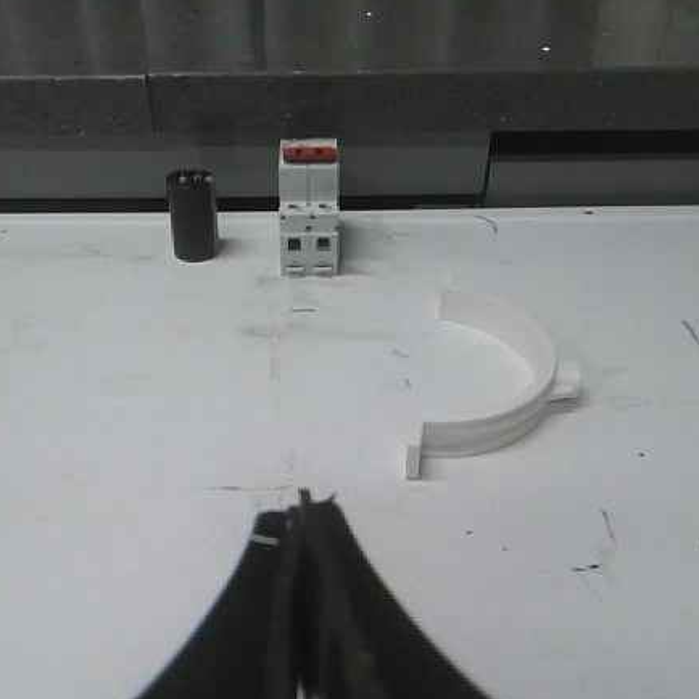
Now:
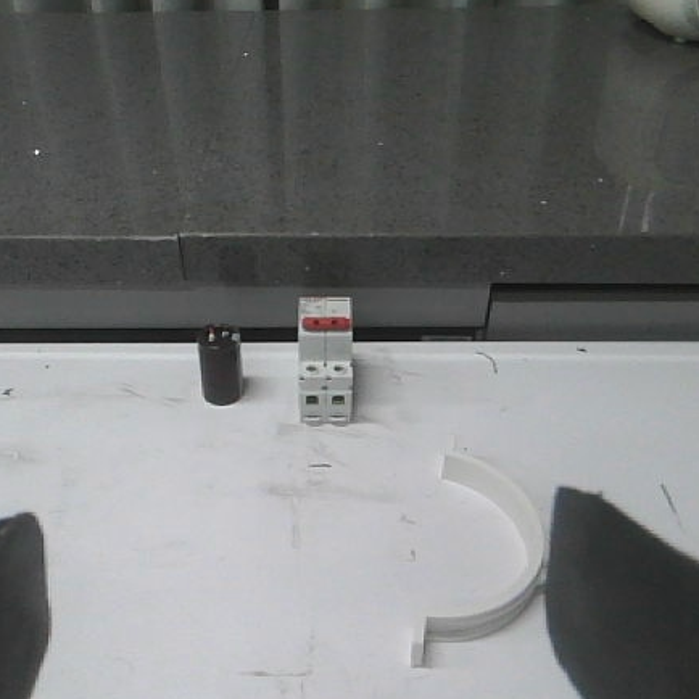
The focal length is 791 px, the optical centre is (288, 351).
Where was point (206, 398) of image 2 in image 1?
[178, 255]
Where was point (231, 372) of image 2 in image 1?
[204, 221]
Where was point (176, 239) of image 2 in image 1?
[144, 78]
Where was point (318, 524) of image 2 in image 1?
[300, 359]
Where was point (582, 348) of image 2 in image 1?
[588, 211]
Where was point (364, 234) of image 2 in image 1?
[351, 72]
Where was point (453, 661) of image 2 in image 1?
[455, 475]
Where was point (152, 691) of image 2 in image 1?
[105, 506]
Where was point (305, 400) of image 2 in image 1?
[286, 245]
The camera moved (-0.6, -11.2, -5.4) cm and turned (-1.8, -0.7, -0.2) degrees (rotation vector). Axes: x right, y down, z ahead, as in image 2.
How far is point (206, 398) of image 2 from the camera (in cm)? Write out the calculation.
Match in image 1: (178, 255)
Lens distortion: small
Without the rotation = (178, 255) rotated by (1.8, 0.7, 0.2) degrees = (188, 229)
Shift in y = 229 - 398 = -169 px
Pixels from centre = 229 - 351 = -122 px
Depth = (focal length * move down - pixels from centre * move ahead) / shift = (791 * (-11.2) - (-122) * (-5.4)) / (-169) = (-8859.2 - 658.8) / (-169) = -9518 / (-169) = 56.3 cm
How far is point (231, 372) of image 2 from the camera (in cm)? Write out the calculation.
Match in image 1: (204, 221)
Lens distortion: small
Without the rotation = (204, 221) rotated by (1.8, 0.7, 0.2) degrees = (214, 195)
Shift in y = 195 - 372 = -177 px
Pixels from centre = 195 - 351 = -156 px
Depth = (focal length * move down - pixels from centre * move ahead) / shift = (791 * (-11.2) - (-156) * (-5.4)) / (-177) = (-8859.2 - 842.4) / (-177) = -9701.6 / (-177) = 54.8 cm
